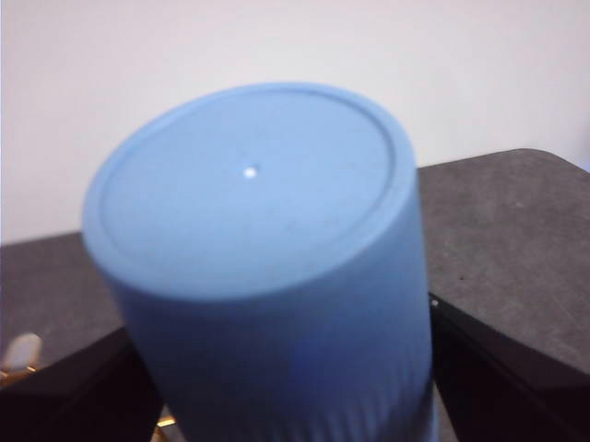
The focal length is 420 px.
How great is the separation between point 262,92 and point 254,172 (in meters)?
0.024

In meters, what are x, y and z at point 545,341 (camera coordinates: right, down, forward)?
(0.267, 0.132, 0.462)

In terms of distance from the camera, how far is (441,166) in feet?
2.607

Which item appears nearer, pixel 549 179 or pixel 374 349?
pixel 374 349

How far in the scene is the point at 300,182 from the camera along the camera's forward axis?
0.241ft

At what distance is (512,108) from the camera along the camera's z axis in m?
0.753

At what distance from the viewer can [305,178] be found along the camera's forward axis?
74 millimetres

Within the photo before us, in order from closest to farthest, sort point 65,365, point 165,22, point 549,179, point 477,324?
point 65,365
point 477,324
point 165,22
point 549,179

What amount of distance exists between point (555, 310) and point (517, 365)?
492mm

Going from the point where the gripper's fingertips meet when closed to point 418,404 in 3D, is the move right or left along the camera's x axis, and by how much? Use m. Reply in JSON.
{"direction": "right", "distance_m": 0.026}

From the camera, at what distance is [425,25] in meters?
0.626

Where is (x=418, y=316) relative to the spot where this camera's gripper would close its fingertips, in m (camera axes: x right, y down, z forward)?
(0.025, -0.007, -0.044)

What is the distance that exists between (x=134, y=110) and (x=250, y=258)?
0.582 metres

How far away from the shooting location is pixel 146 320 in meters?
0.069

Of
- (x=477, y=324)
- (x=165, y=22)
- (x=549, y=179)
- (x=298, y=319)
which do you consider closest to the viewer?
(x=298, y=319)

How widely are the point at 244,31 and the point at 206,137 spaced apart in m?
0.540

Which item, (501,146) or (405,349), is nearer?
(405,349)

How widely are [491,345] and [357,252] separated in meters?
0.051

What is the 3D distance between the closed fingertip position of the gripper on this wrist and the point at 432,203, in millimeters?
604

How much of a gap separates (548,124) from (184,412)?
0.900 m

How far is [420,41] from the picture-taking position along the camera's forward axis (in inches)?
25.13

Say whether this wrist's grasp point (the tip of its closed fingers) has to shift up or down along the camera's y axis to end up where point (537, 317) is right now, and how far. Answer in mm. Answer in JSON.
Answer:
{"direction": "down", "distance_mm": 85}

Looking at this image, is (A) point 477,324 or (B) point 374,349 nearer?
(B) point 374,349

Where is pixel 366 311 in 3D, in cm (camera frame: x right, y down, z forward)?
(1.1, 1.5, 7.1)

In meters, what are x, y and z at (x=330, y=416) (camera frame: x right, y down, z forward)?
(0.005, 0.036, 0.078)

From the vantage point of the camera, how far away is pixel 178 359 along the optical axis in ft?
0.235

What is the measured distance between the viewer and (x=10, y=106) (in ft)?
1.746
